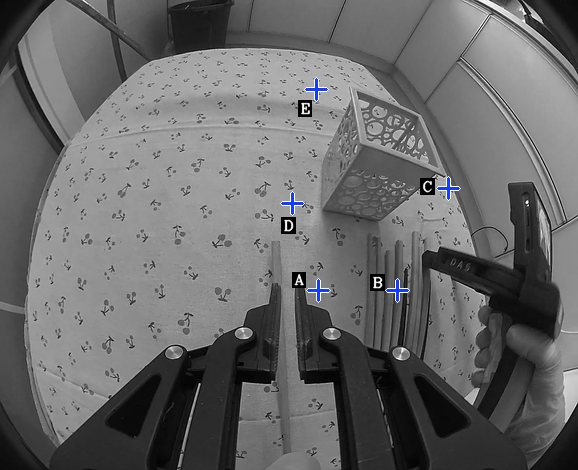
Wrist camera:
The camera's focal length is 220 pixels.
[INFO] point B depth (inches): 8
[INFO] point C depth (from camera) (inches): 11
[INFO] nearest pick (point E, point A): point A
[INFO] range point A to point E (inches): 11
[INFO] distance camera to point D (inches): 9
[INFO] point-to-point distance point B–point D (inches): 6
